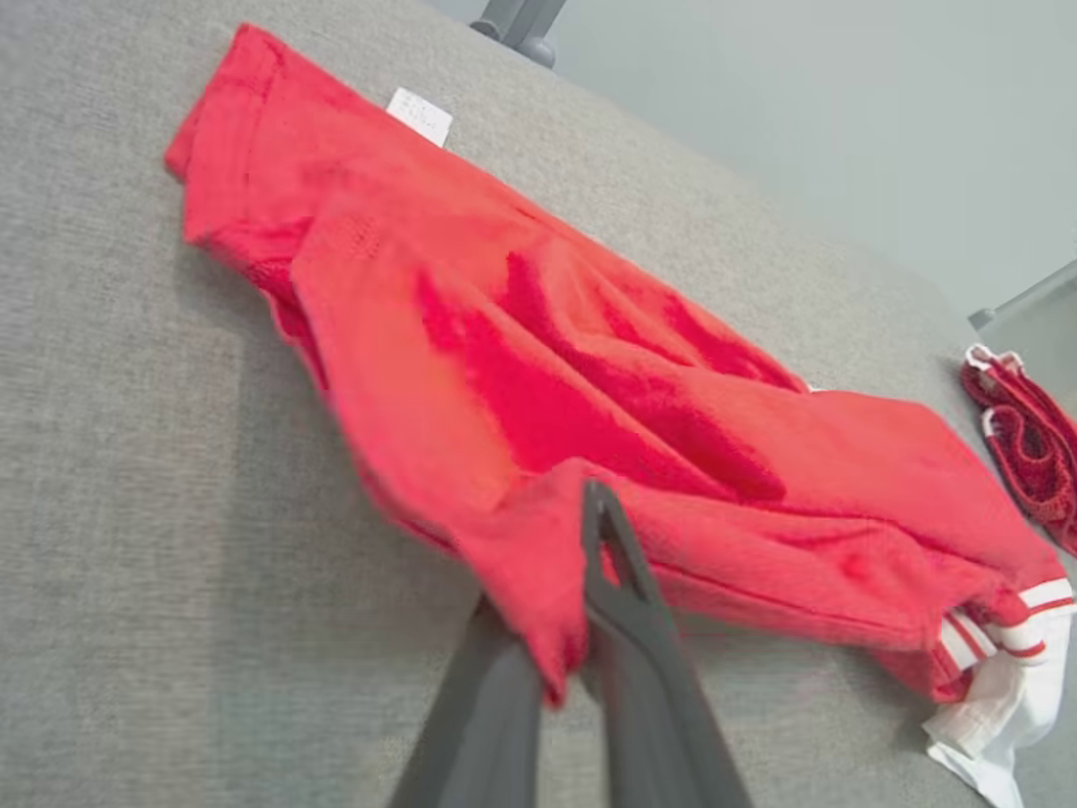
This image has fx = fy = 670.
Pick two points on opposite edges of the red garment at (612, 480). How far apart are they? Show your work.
Actual size ≈ 32.2 cm
Endpoints: (187, 238), (965, 681)
Size in the image = √((965 - 187)² + (681 - 238)²) = 895 px
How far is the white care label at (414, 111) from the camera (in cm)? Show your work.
Actual size ≈ 2.6 cm
Endpoints: (391, 98), (448, 132)
Size in the image = √((448 - 391)² + (132 - 98)²) = 66 px
Depth = focal length · actual size / size in the image = 670 · 2.6 / 66 = 26.4 cm
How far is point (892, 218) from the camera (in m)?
1.024
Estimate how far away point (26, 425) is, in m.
0.151
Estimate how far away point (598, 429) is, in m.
0.207
